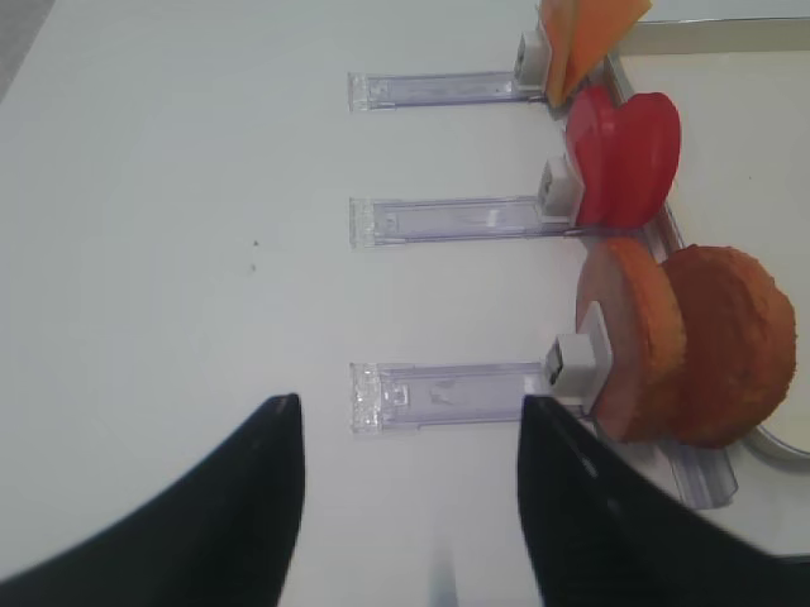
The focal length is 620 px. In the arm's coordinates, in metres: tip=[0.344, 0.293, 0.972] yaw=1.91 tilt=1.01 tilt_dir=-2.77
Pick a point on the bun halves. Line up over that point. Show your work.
Bun halves: at (679, 348)
Where the gripper would land: (430, 601)
Gap right in the picture ≈ 0.104 m
Gap up in the picture ≈ 0.076 m
Picture right, in the arm's axes = (cos(yaw), sin(yaw)) = (cos(1.91), sin(1.91)) = (-0.333, 0.943)
Picture up, in the arm's axes = (-sin(yaw), cos(yaw)) = (-0.943, -0.333)
Move = gap right · picture right + gap up · picture up = 0.104 · (-0.333, 0.943) + 0.076 · (-0.943, -0.333) = (-0.106, 0.073) m
New position = tip + move = (0.344, 0.293) + (-0.106, 0.073) = (0.238, 0.366) m
Length of the move = √((-0.106)² + 0.073²) = 0.129 m
Lined up already (within 0.02 m)? 0.129 ≥ 0.02, so no
